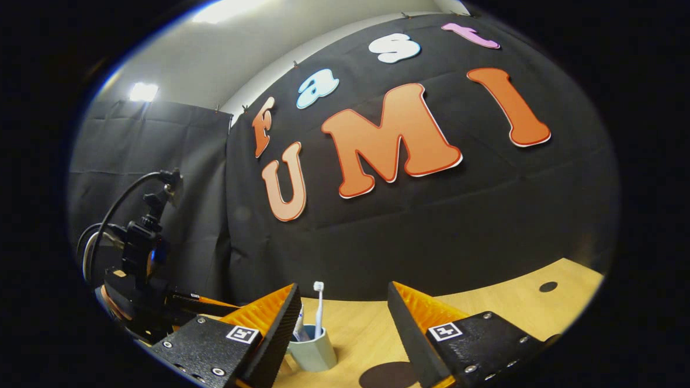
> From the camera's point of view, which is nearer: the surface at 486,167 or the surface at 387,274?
the surface at 486,167
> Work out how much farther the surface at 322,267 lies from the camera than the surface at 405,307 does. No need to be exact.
0.52 meters
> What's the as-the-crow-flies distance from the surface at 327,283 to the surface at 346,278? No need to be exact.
0.09 meters
